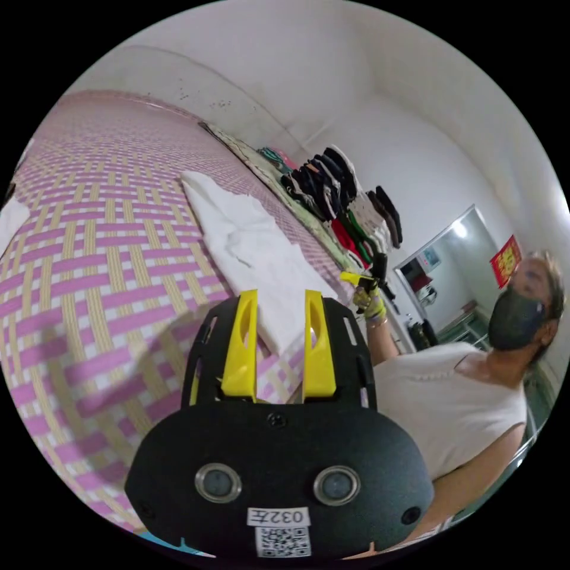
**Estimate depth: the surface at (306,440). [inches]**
About 1.6 inches from the camera.

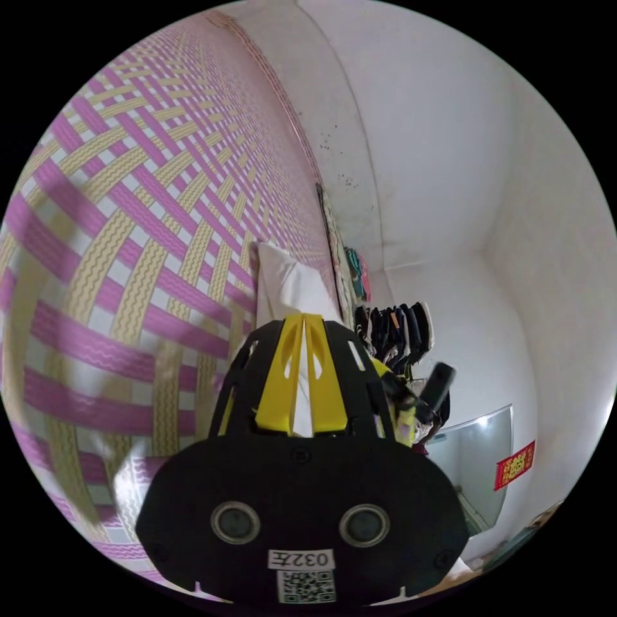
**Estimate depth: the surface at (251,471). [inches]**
About 1.6 inches from the camera.

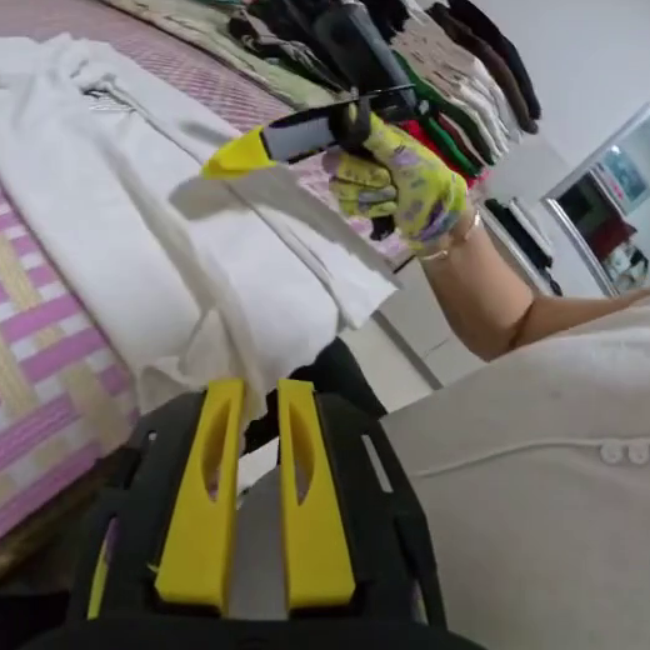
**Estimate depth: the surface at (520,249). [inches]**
About 60.4 inches from the camera.

